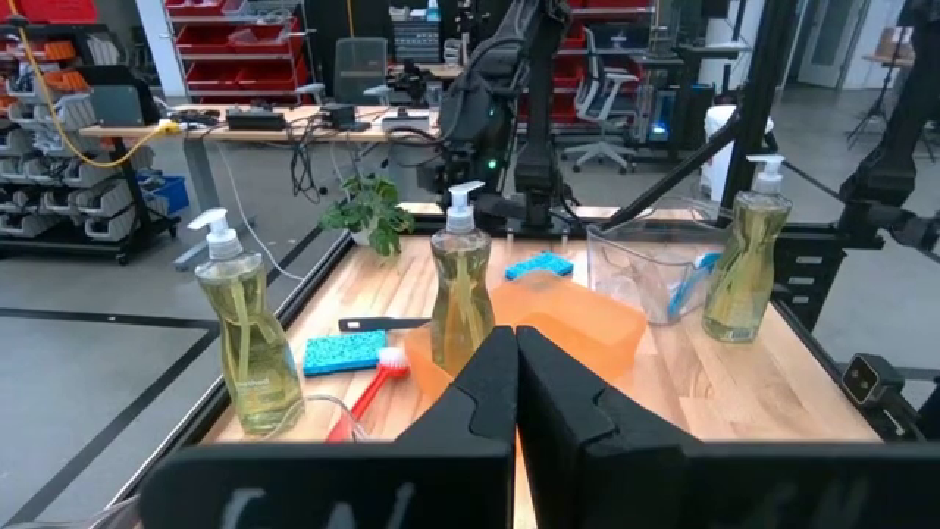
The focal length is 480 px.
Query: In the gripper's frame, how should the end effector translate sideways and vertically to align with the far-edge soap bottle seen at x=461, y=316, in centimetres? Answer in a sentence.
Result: To line the gripper up with the far-edge soap bottle seen at x=461, y=316 in its own frame, it should move 2.4 cm to the left and 16.0 cm down.
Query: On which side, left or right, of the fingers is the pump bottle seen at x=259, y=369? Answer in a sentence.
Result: From the hand's current position, the pump bottle seen at x=259, y=369 is to the left.
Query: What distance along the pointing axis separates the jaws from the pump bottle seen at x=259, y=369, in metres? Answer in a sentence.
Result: Measured along the approach axis, the fingertips are short of the pump bottle seen at x=259, y=369 by 0.323 m.
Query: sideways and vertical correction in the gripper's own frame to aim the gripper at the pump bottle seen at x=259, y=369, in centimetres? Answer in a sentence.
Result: To center the pump bottle seen at x=259, y=369 on the tool axis, the gripper moves 23.1 cm to the left and 20.7 cm down.
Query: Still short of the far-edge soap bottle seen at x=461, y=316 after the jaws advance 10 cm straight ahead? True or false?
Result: True
